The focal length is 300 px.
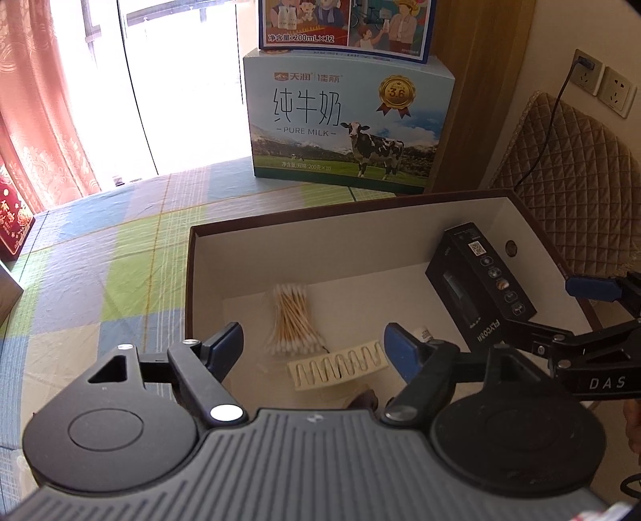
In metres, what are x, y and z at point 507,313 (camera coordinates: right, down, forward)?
(0.181, 0.055, 0.234)

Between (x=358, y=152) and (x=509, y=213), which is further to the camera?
(x=358, y=152)

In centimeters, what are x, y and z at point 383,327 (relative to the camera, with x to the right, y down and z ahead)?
(7.5, 7.9, 31.5)

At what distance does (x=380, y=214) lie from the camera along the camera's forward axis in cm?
27.6

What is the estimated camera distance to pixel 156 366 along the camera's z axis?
0.294 ft

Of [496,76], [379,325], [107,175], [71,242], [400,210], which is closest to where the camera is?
[400,210]

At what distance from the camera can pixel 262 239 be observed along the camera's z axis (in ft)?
0.88

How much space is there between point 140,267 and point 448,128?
691 millimetres

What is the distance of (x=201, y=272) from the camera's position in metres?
0.25

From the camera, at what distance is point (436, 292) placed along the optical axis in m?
0.34

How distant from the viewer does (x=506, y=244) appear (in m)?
0.31

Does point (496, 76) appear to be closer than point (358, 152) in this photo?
No

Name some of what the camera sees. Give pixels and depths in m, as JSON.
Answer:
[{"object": "checked tablecloth", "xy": [119, 249], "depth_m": 0.376}, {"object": "black carton", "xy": [478, 289], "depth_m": 0.264}, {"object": "cream wavy strip", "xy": [339, 365], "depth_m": 0.246}]

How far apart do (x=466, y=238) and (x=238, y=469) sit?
0.31 m

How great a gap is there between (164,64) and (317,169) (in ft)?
4.14

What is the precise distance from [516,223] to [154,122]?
1613 millimetres

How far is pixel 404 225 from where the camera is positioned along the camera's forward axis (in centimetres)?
29.6

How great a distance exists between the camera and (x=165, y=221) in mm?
411
